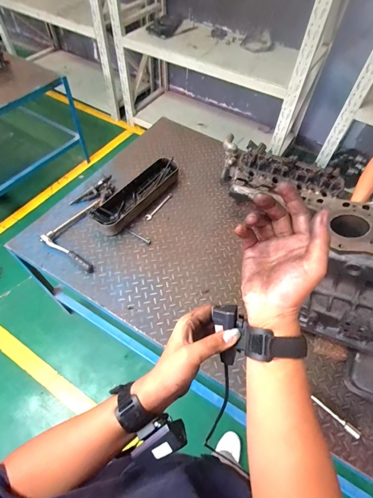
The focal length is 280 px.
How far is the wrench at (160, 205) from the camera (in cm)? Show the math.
Edges: (145, 220), (171, 194)
Actual size across the line of sight ≈ 16.5 cm
Size in the image = √((171 − 145)² + (220 − 194)²) = 37 px
Depth = focal length × actual size / size in the image = 280 × 16.5 / 37 = 124.9 cm
